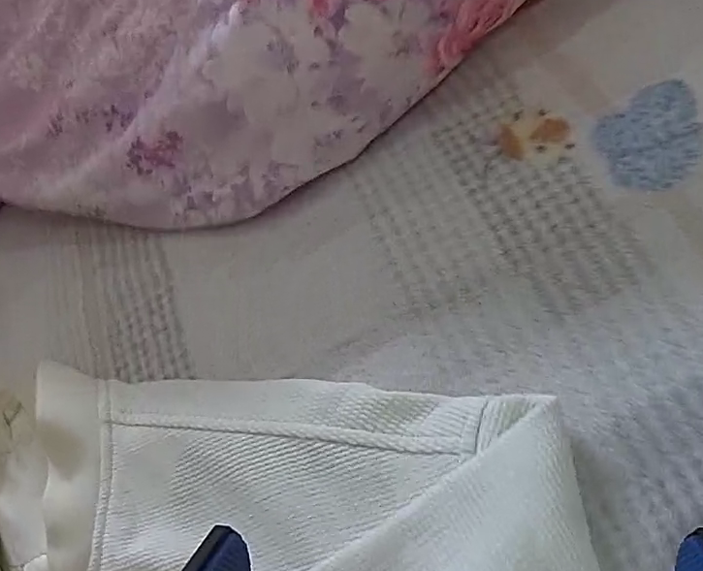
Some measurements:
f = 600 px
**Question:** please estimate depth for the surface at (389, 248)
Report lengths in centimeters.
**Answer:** 29.3 cm.

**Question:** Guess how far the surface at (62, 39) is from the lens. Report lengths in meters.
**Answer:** 0.328 m.

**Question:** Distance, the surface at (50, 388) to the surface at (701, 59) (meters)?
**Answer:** 0.412 m.

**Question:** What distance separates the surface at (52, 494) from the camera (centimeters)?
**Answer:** 30.3 cm.

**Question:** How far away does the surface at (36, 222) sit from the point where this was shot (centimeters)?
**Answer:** 43.4 cm.

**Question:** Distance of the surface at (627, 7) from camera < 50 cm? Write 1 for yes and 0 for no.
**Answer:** 1

